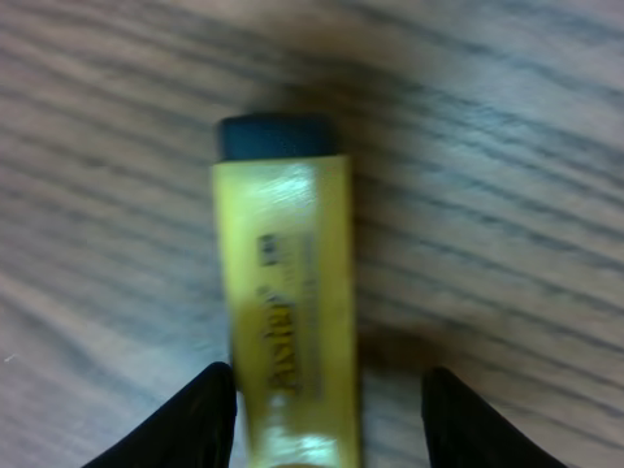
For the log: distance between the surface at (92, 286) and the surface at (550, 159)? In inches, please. Best guess: 4.2 inches.
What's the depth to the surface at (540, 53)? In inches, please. Depth: 3.2 inches.
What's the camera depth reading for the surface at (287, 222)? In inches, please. 3.1 inches.
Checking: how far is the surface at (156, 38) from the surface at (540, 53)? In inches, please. My estimate is 3.0 inches.
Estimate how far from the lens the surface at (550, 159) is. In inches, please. I'd estimate 3.3 inches.
